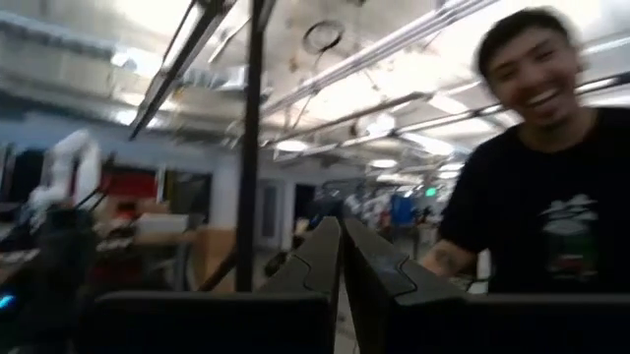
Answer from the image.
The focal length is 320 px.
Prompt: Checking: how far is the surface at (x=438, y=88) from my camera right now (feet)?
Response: around 12.1 ft

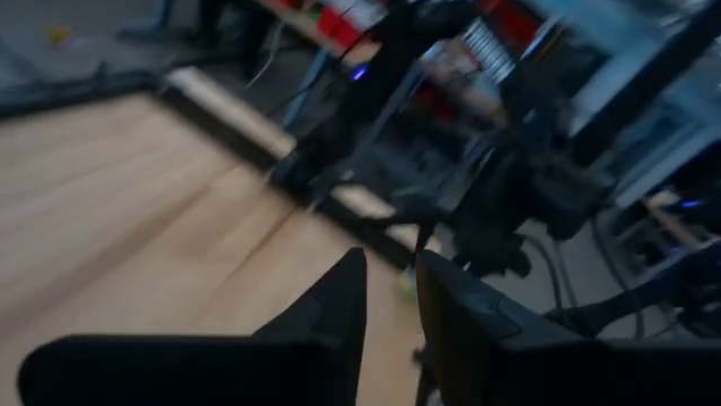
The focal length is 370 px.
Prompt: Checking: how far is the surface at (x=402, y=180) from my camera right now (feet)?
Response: around 9.1 ft

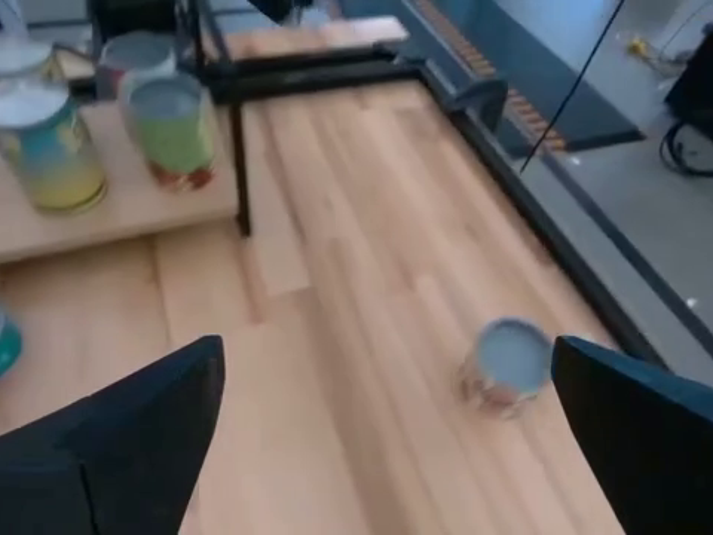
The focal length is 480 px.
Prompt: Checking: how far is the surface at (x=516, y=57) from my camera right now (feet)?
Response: around 8.1 ft

